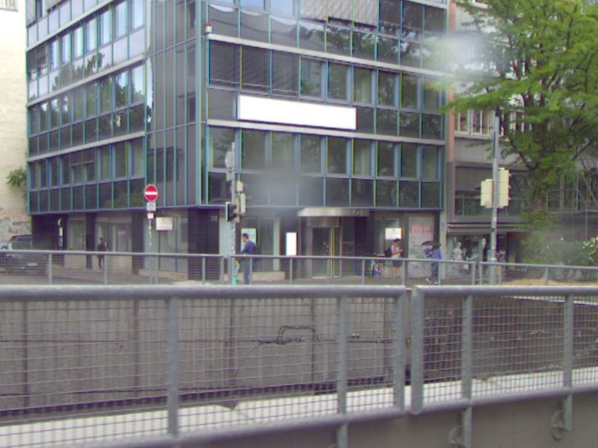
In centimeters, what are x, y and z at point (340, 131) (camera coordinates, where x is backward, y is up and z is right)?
(-3269, 382, 164)

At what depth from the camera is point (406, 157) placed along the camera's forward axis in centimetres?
3907

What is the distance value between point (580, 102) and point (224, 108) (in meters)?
13.8

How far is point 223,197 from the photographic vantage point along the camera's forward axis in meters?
23.8

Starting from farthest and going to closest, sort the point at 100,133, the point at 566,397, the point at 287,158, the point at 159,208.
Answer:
the point at 100,133
the point at 287,158
the point at 159,208
the point at 566,397

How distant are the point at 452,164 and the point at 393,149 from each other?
4416 mm

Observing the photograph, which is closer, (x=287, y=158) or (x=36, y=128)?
(x=287, y=158)

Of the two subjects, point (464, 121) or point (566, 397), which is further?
point (464, 121)

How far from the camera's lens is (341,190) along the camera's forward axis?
3303 centimetres

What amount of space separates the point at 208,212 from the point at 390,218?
37.5 feet

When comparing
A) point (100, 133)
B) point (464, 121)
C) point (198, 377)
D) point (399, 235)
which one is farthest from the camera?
point (464, 121)

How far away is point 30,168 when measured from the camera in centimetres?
4123

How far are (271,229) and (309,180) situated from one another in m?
2.53

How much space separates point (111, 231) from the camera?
34.4m

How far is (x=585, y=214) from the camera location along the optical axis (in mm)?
46917

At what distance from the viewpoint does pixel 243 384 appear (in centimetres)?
1367

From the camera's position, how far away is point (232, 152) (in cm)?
2885

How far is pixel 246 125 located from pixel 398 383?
50.5 feet

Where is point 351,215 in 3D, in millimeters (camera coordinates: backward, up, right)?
(-34671, 367, 2249)

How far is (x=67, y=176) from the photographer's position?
36.2 metres

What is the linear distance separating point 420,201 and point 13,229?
30.4 m

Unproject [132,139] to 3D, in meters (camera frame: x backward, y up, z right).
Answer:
(-31.95, 3.66, -7.35)

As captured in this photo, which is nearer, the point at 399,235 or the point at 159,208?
the point at 159,208
